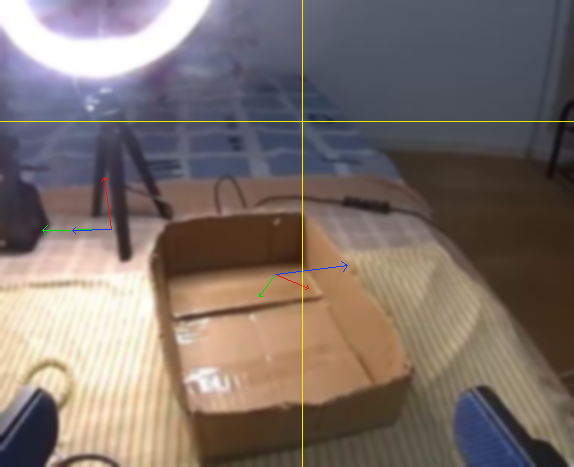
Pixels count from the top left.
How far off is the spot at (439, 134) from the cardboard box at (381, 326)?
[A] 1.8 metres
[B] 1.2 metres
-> A
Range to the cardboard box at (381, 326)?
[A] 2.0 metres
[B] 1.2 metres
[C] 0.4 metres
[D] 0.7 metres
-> C
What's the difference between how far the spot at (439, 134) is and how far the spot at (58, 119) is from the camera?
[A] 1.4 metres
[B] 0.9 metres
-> B
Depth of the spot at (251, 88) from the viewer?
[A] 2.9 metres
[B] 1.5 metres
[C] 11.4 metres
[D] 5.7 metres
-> B
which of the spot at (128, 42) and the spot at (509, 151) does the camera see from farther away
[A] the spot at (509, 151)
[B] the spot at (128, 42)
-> A
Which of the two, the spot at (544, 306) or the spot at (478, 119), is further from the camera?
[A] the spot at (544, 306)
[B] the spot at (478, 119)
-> B
